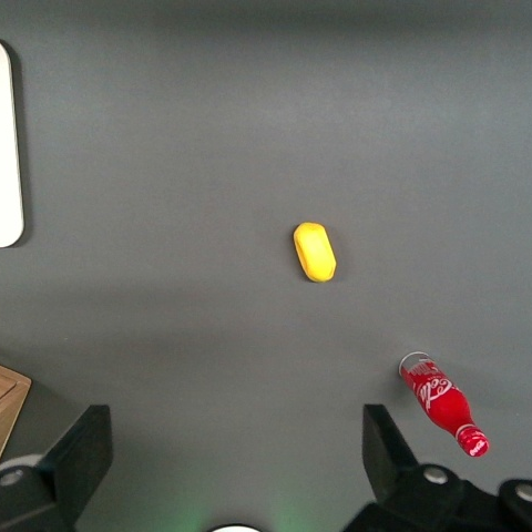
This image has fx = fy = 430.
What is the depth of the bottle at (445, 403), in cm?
53.5
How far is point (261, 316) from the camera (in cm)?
61.2
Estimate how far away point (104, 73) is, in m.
0.535
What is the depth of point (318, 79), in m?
0.541
